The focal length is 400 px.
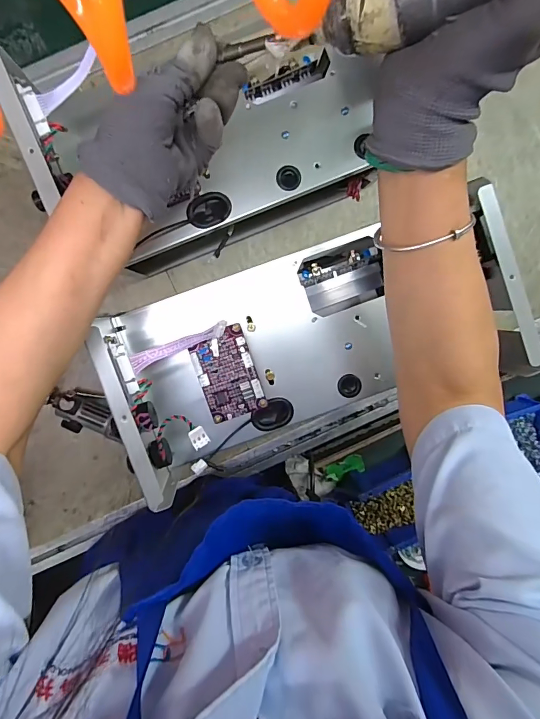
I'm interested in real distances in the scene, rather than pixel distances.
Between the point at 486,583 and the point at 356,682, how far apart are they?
85mm

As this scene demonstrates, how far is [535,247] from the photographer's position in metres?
0.65

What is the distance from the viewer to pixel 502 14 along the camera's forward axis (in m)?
0.17

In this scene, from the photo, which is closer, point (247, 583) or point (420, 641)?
point (420, 641)

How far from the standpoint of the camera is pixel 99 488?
0.64 meters

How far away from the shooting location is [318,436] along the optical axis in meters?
0.65

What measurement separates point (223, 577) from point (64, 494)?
0.46 metres

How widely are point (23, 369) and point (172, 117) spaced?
0.654 feet

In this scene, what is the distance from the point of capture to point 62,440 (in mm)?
608

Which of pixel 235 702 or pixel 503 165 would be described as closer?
pixel 235 702

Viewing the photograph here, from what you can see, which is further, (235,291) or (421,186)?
(235,291)

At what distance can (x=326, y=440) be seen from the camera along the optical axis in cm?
64.9

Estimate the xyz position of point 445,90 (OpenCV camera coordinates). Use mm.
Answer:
(89, -138, 203)

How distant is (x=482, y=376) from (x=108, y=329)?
343 mm

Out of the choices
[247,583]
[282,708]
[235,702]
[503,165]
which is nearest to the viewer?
[235,702]

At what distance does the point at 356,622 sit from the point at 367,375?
0.27 m

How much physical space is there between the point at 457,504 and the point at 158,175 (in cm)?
28.6

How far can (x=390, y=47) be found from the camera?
0.709ft

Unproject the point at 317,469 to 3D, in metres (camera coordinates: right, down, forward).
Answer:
(0.069, 0.163, 0.628)

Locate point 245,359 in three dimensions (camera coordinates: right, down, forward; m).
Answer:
(-0.027, -0.002, 0.420)

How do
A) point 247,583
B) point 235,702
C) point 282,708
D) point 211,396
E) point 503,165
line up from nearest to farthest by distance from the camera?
point 235,702 → point 282,708 → point 247,583 → point 211,396 → point 503,165

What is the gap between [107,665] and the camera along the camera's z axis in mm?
210

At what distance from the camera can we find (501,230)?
0.35 meters
